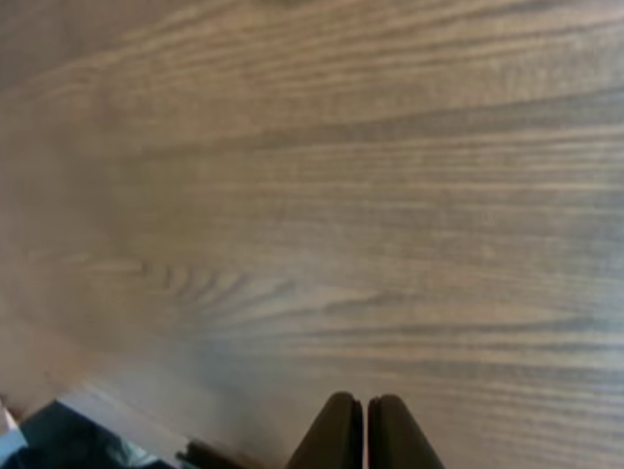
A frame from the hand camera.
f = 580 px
Q1. How do the surface at (198, 20) and the surface at (29, 192) compare, which is closer to the camera?
1. the surface at (29, 192)
2. the surface at (198, 20)
A1. 2

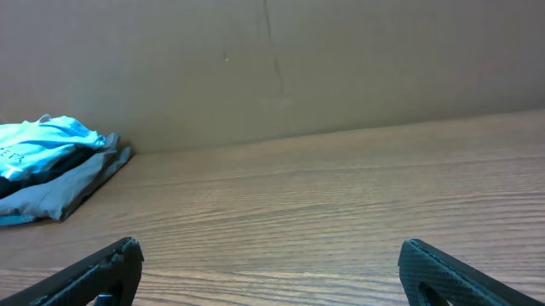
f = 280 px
Q2. How do the surface at (444, 79) and the surface at (158, 170) compare, which is closer to the camera?
1. the surface at (444, 79)
2. the surface at (158, 170)
A2. 1

